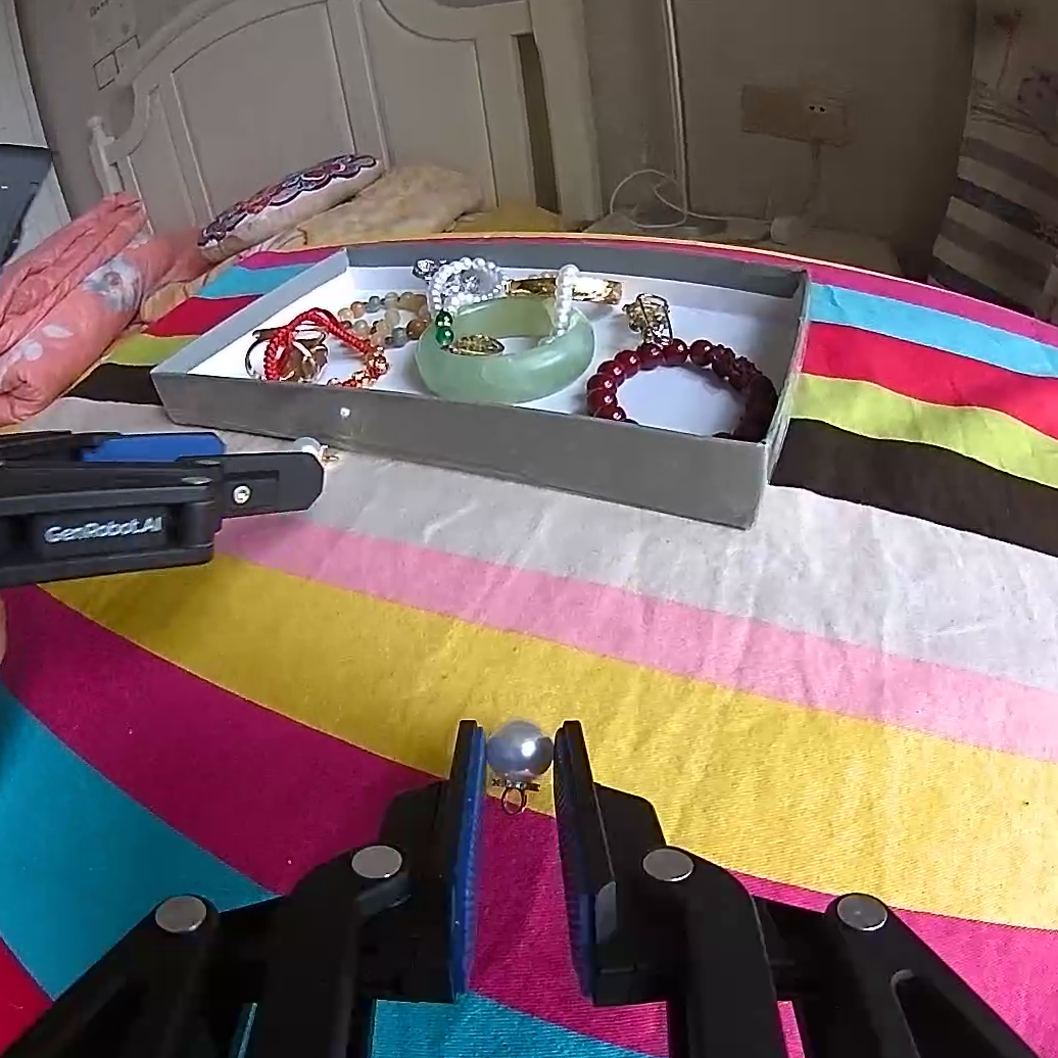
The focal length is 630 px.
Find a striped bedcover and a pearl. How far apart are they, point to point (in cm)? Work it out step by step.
Striped bedcover: at (1005, 668), depth ~ 13.5 cm
Pearl: at (517, 751), depth ~ 11.7 cm
Gap in the image plane ~ 13.7 cm
Depth gap = 13.5 - 11.7 = 1.8 cm
Distance = sqrt(gap in the image plane**2 + depth gap**2) = sqrt(13.7**2 + 1.8**2) = 13.8 cm
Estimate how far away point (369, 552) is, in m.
0.199
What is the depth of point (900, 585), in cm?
16.0
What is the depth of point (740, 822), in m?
0.125
